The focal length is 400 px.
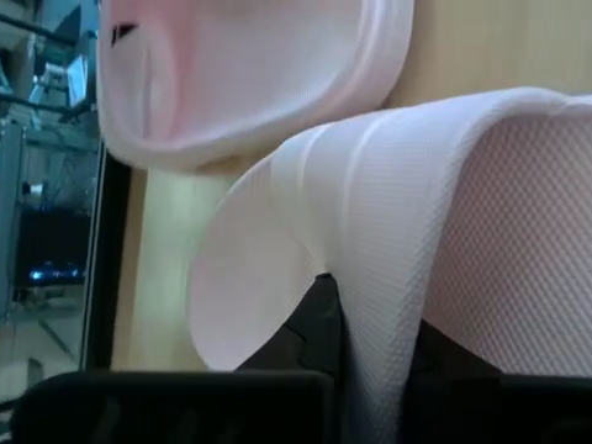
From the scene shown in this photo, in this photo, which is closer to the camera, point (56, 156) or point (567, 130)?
point (567, 130)

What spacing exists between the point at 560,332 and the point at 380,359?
51mm

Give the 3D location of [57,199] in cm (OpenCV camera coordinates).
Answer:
(-154.3, -14.7, 261.7)

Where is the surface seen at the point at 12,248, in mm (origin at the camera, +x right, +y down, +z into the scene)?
(-1604, 151, 2293)

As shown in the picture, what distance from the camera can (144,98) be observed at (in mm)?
226

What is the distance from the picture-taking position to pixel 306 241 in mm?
127

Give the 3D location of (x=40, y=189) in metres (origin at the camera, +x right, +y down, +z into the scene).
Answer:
(-1.651, -0.210, 2.612)

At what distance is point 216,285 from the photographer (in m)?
0.17

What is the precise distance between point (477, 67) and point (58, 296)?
3.00 meters

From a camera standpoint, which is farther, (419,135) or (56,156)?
(56,156)

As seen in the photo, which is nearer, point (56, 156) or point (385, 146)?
point (385, 146)

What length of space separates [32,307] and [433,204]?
2995 millimetres

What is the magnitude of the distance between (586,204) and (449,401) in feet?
0.23

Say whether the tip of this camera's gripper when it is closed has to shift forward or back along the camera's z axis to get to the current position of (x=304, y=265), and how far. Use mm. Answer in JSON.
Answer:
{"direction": "forward", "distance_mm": 30}

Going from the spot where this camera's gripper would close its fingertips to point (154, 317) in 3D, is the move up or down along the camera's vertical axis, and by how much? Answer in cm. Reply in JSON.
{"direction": "down", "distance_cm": 4.5}

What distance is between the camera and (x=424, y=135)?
82 mm

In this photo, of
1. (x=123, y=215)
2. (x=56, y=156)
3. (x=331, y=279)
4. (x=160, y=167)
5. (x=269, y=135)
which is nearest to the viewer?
(x=331, y=279)

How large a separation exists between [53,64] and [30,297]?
1.68 m

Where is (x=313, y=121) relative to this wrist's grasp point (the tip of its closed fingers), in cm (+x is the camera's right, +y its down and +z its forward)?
(-0.6, -5.9, 4.8)

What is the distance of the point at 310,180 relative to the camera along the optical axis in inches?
4.61

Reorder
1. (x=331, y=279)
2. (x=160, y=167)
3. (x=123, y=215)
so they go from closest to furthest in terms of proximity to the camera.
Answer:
(x=331, y=279)
(x=160, y=167)
(x=123, y=215)

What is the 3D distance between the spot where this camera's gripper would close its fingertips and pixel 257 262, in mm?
55

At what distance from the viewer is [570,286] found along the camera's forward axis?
8.8cm

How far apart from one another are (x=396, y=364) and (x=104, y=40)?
23.2cm

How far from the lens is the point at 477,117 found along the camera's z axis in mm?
77

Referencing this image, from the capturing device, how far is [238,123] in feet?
0.62

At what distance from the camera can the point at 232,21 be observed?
0.20 meters
